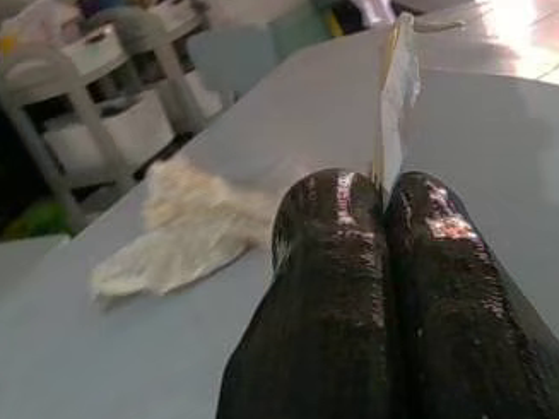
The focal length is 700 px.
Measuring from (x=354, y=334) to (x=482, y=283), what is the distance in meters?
0.02

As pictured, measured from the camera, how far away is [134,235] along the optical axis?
50.8 cm

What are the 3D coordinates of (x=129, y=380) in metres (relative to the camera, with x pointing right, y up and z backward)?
(-0.069, -0.078, -0.334)

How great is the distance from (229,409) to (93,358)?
32.0 centimetres

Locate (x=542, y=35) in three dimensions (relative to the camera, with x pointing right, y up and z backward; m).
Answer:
(0.231, 0.152, -0.584)

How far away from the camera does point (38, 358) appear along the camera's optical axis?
391 mm

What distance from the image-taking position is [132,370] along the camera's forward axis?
34.0 cm

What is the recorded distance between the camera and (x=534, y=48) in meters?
0.56

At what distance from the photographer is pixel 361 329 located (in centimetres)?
6.2

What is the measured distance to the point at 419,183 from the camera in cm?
9.2

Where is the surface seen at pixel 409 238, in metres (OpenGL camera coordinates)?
(0.014, -0.003, -0.076)

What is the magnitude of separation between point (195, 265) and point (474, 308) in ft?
1.16

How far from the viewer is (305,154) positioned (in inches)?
20.34

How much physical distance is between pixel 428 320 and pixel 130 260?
0.37 meters

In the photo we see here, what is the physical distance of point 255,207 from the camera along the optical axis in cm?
41.5

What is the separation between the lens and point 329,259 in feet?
0.23
